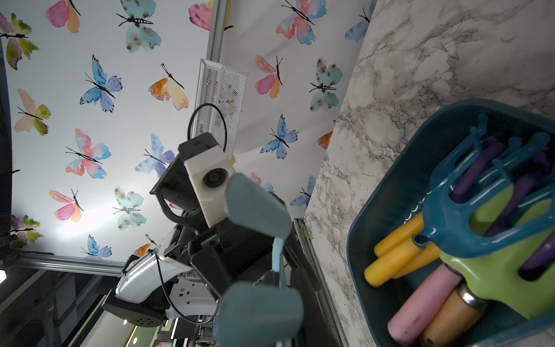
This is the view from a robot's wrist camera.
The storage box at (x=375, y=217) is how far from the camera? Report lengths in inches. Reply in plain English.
That's 11.4 in.
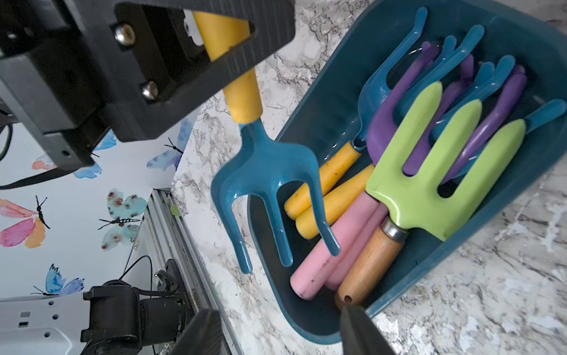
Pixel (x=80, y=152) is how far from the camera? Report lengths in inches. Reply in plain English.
That's 3.9 in.
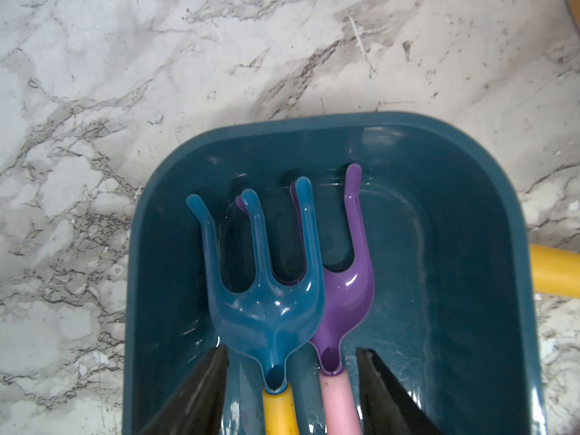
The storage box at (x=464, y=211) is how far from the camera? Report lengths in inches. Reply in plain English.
That's 4.4 in.
